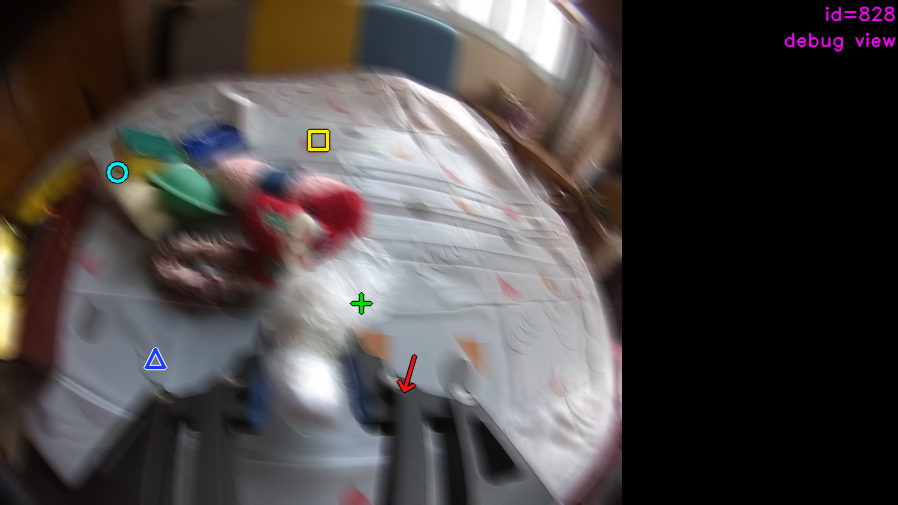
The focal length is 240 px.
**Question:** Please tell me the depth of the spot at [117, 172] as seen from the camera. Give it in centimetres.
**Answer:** 17.3cm

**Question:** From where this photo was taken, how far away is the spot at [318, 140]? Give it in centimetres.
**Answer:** 28.6cm

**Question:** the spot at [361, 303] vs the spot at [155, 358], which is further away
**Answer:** the spot at [155, 358]

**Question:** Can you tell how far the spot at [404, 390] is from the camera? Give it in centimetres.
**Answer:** 6.8cm

